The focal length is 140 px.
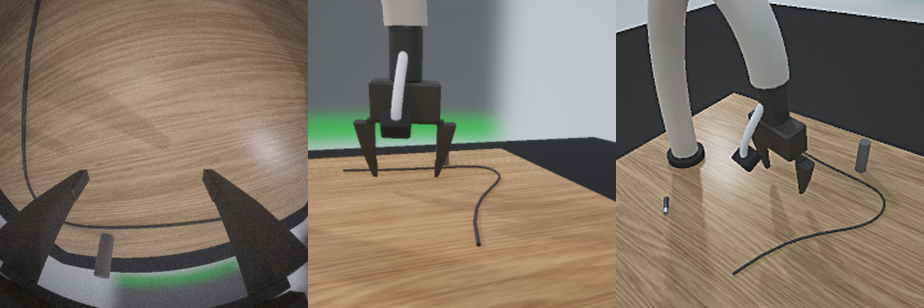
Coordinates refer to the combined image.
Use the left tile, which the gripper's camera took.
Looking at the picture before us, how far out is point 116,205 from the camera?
170 mm

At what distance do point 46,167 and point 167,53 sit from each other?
17.2cm

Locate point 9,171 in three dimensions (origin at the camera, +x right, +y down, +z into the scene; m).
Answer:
(-0.226, 0.027, 0.143)

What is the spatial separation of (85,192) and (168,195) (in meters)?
0.101

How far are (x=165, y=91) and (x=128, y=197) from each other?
0.398ft

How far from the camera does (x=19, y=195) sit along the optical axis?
0.562ft

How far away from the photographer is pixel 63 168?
0.140 m

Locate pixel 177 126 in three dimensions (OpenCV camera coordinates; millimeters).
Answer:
(19, -23, 118)

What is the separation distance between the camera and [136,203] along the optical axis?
6.62 inches

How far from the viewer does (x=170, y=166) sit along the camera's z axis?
140 mm

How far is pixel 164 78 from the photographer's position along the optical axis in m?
0.098

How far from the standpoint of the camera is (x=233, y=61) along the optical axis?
3.45 inches

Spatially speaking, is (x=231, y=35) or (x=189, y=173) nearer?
(x=231, y=35)

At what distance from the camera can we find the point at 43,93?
96mm

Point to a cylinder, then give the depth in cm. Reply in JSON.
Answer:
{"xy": [104, 256], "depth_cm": 17.6}

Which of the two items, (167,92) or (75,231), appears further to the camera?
(75,231)

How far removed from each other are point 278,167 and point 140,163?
18.8cm

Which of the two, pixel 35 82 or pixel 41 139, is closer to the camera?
pixel 35 82
